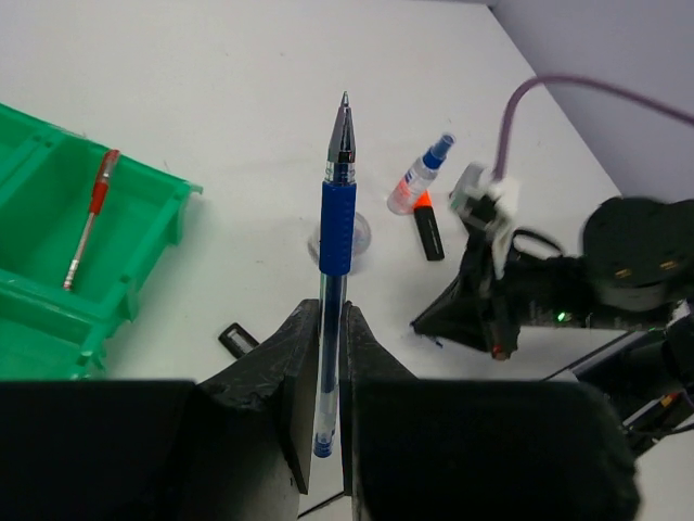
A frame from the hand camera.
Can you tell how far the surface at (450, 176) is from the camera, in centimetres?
Around 61.8cm.

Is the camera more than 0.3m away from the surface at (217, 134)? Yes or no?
Yes.

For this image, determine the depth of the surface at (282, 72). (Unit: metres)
Estimated at 0.597m.

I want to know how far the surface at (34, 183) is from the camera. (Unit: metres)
I'd say 0.343m.

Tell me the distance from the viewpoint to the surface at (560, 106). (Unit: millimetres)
About 813mm.

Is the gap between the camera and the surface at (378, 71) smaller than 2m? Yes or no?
Yes.

